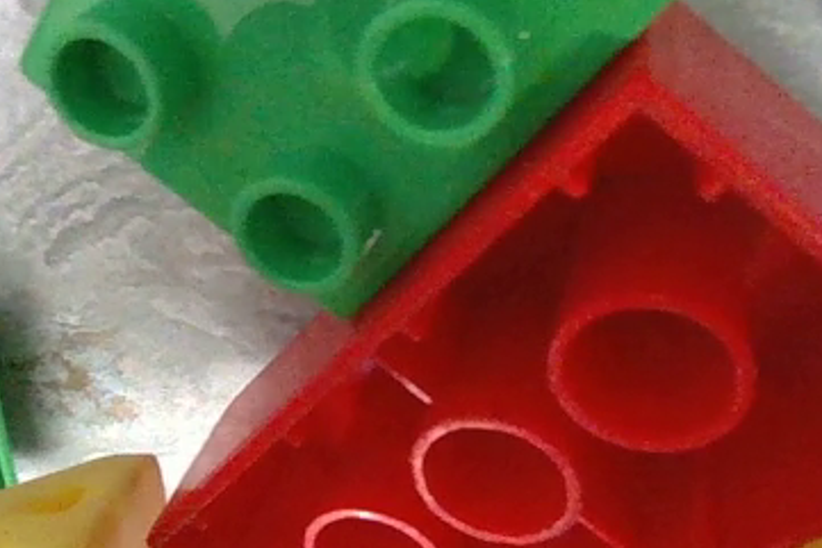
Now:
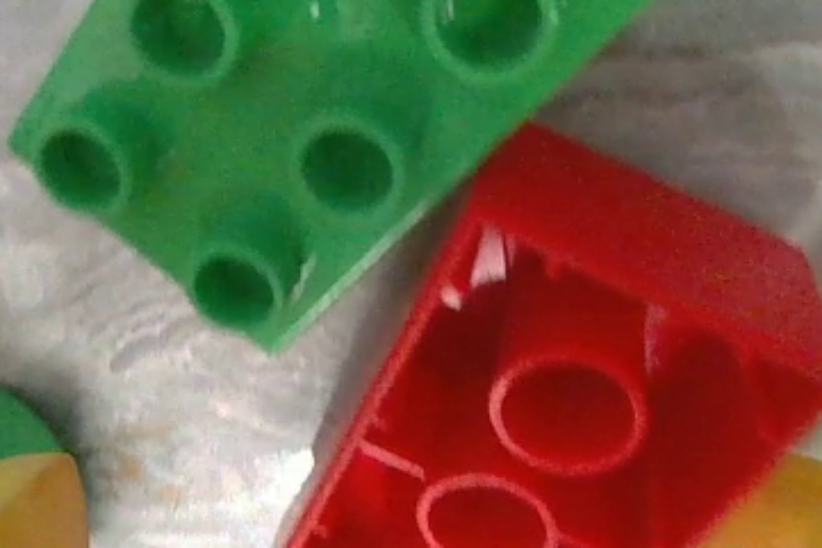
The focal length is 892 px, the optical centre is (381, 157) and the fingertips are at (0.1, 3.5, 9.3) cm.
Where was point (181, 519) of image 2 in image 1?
[136, 436]
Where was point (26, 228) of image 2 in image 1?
out of view
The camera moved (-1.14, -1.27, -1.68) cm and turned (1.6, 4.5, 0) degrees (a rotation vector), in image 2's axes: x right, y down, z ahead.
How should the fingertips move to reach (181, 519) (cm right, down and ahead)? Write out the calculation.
Match in image 1: (136, 436)
Lens distortion: small
With the camera's turn undone = (136, 436) rotated by (-1.6, -4.5, 0) degrees = (56, 471)
Shift in x = 56 - 181 = -125 px
Pixels from centre = 56 - 381 = -325 px
Depth = (focal length * move right - pixels from centre * move ahead) / shift = (892 * (-1.14) - (-325) * (-1.68)) / (-125) = (-1016.88 - 546) / (-125) = -1562.88 / (-125) = 12.5 cm
Right of the camera = (x - centre x) * depth / focal length = (181 - 381) * 12.5 / 892 = -2.8 cm
Down from the camera = (y - centre y) * depth / focal length = (519 - 157) * 12.5 / 892 = 5.1 cm
From the fingertips = (right, down, depth) - fingertips = (-2.8, 5.1, 12.5) - (0.1, 3.5, 9.3) = (-2.9, 1.6, 3.2) cm
Between the fingers? no
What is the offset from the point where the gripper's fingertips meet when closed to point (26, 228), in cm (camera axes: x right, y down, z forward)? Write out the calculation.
Match in image 1: out of view, so can't triangulate
Depth: about 10.8 cm
Right of the camera = (x - centre x) * depth / focal length = (26 - 381) * 10.8 / 892 = -4.3 cm
Down from the camera = (y - centre y) * depth / focal length = (228 - 157) * 10.8 / 892 = 0.9 cm
From the fingertips = (right, down, depth) - fingertips = (-4.3, 0.9, 10.8) - (0.1, 3.5, 9.3) = (-4.4, -2.6, 1.5) cm
Between the fingers? no
